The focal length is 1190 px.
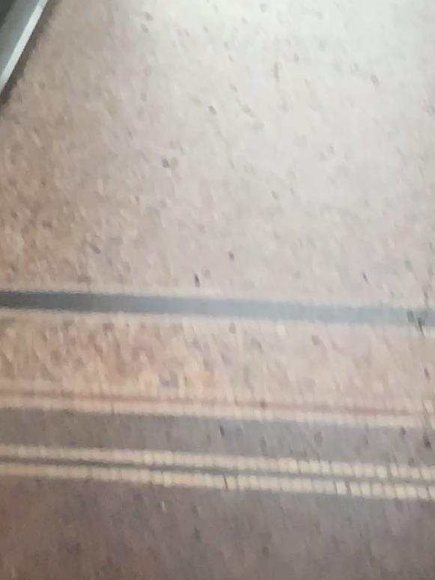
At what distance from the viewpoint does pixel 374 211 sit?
2238mm

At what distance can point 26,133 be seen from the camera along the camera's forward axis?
252 centimetres

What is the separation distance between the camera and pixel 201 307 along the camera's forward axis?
2097 mm

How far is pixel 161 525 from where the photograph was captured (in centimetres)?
177

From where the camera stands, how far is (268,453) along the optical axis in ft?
6.08

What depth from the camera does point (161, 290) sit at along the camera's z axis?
214 centimetres

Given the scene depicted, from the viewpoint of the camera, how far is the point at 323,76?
8.51 ft

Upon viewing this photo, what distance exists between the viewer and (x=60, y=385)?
199 cm

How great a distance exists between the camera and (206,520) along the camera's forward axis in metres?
1.77
